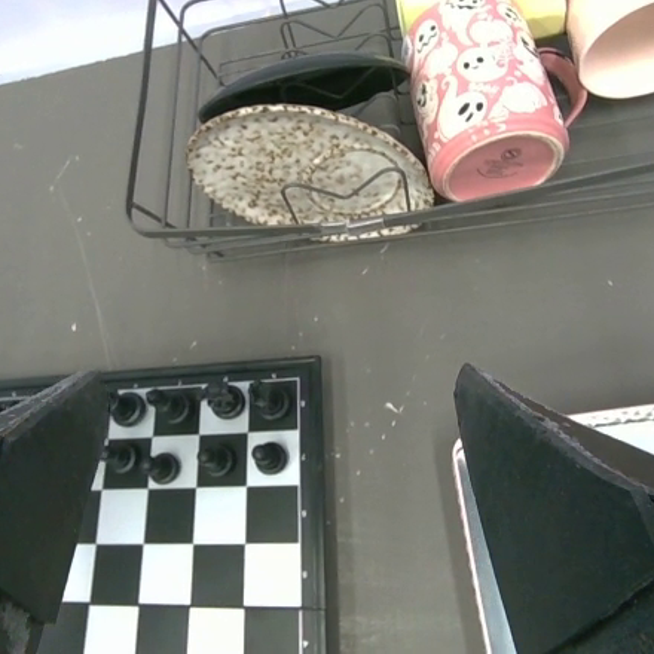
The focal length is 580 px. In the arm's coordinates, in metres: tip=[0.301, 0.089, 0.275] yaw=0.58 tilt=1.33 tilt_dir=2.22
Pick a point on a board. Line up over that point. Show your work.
Board: at (199, 564)
Where the gripper would land: (391, 502)
Gap right in the picture ≈ -0.122 m
Gap up in the picture ≈ -0.036 m
Picture right, in the arm's axes = (cos(yaw), sin(yaw)) = (cos(0.58), sin(0.58)) = (0.836, 0.548)
Picture up, in the arm's axes = (-sin(yaw), cos(yaw)) = (-0.548, 0.836)
Move = gap right × picture right + gap up × picture up = -0.122 × (0.836, 0.548) + (-0.036) × (-0.548, 0.836) = (-0.082, -0.097) m
New position = tip + move = (0.301, 0.089) + (-0.082, -0.097) = (0.219, -0.008) m
Distance to move = √((-0.082)² + (-0.097)²) = 0.127 m
Lined up to begin with (within 0.02 m)? 0.127 ≥ 0.02, so no
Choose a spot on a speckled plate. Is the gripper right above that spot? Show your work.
Speckled plate: at (259, 149)
Where the gripper would land: (391, 502)
Gap right in the picture ≈ -0.059 m
Gap up in the picture ≈ 0.211 m
Picture right, in the arm's axes = (cos(yaw), sin(yaw)) = (cos(0.58), sin(0.58)) = (0.836, 0.548)
Picture up, in the arm's axes = (-sin(yaw), cos(yaw)) = (-0.548, 0.836)
Move = gap right × picture right + gap up × picture up = -0.059 × (0.836, 0.548) + 0.211 × (-0.548, 0.836) = (-0.165, 0.144) m
New position = tip + move = (0.301, 0.089) + (-0.165, 0.144) = (0.136, 0.233) m
Distance to move = √((-0.165)² + 0.144²) = 0.219 m
Lined up (within 0.02 m)? 0.219 ≥ 0.02, so no
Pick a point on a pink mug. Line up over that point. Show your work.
Pink mug: at (494, 127)
Where the gripper would land: (391, 502)
Gap right in the picture ≈ 0.086 m
Gap up in the picture ≈ 0.190 m
Picture right, in the arm's axes = (cos(yaw), sin(yaw)) = (cos(0.58), sin(0.58)) = (0.836, 0.548)
Picture up, in the arm's axes = (-sin(yaw), cos(yaw)) = (-0.548, 0.836)
Move = gap right × picture right + gap up × picture up = 0.086 × (0.836, 0.548) + 0.190 × (-0.548, 0.836) = (-0.032, 0.206) m
New position = tip + move = (0.301, 0.089) + (-0.032, 0.206) = (0.269, 0.295) m
Distance to move = √((-0.032)² + 0.206²) = 0.208 m
Lined up to begin with (within 0.02 m)? 0.208 ≥ 0.02, so no
